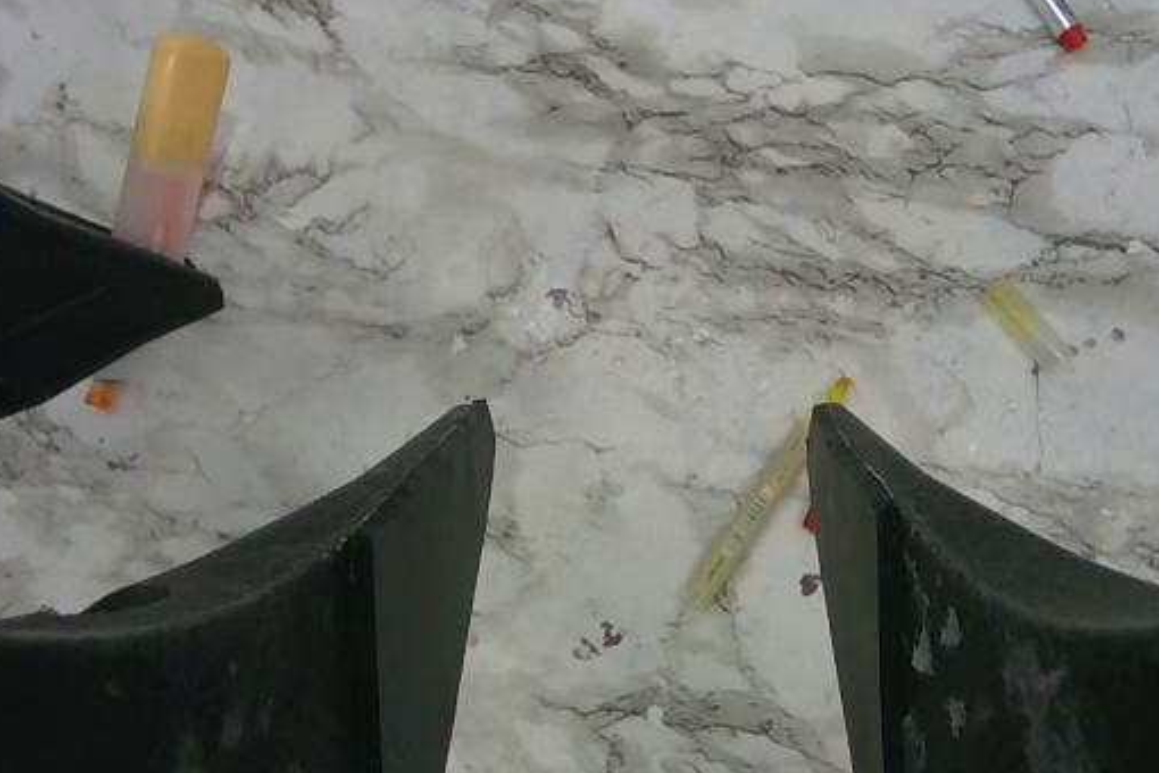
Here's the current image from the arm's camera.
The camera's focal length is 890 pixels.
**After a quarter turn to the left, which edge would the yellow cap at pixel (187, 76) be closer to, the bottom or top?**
bottom

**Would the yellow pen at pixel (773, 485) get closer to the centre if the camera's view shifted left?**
no

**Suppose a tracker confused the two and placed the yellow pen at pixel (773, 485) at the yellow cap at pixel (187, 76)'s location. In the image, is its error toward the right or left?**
left

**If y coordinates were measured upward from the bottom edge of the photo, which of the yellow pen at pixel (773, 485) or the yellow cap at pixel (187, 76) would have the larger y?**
the yellow cap

